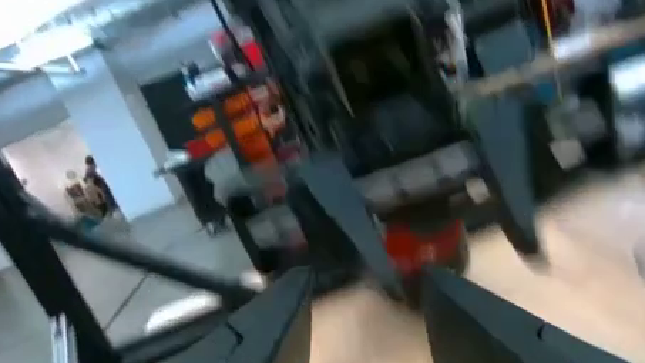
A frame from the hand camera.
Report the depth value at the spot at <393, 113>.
22.3 cm
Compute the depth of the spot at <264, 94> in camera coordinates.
243.3 cm
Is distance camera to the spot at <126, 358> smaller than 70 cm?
yes
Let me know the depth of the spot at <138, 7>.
466.4 cm
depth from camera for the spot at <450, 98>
22.1 cm
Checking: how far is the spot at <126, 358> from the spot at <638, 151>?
68.9 cm
